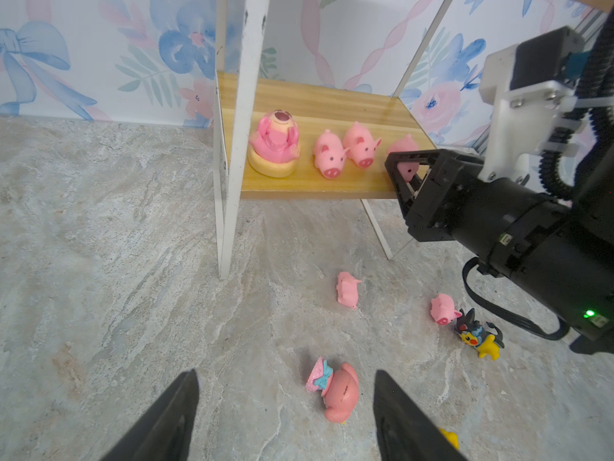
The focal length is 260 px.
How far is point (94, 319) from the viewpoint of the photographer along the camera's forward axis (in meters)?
0.270

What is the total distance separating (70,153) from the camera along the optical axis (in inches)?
14.84

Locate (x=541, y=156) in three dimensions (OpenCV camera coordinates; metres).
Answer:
(0.163, -0.048, 0.197)

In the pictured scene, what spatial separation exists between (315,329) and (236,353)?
0.349 feet

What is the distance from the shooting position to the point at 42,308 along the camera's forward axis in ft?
0.851

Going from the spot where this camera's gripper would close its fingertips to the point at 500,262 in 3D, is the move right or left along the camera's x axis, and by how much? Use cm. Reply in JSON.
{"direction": "right", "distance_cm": 14.6}

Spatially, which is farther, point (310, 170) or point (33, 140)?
point (33, 140)

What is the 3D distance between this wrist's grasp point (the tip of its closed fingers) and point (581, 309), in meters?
0.179

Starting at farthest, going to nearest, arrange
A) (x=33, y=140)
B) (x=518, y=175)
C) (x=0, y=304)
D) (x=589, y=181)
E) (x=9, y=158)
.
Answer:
(x=33, y=140), (x=9, y=158), (x=0, y=304), (x=518, y=175), (x=589, y=181)

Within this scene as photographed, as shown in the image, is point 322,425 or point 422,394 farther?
point 422,394

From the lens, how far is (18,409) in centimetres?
21.3

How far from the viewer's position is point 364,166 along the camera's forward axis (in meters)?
0.297

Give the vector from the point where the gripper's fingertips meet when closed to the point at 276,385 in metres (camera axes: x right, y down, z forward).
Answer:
(-0.028, 0.116, 0.200)

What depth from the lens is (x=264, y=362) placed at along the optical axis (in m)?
0.304

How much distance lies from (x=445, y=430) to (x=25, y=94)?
781 mm

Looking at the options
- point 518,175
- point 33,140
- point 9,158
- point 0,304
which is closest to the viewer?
point 518,175

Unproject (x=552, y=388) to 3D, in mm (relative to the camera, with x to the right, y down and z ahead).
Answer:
(362, 220, 413)

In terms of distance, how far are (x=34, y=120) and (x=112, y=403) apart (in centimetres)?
44.8

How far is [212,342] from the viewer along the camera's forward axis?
0.297 meters

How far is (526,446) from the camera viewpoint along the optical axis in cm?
35.0

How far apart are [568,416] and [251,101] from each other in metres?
0.567

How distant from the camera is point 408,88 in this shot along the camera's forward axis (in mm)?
630

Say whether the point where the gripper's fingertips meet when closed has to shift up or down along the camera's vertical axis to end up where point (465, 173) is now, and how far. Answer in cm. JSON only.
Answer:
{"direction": "up", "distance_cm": 9.1}

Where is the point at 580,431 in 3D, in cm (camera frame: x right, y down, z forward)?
(37.6, 26.0, 38.8)

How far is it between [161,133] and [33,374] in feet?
1.247

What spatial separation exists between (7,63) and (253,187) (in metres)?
0.477

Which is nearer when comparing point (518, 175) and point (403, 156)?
point (518, 175)
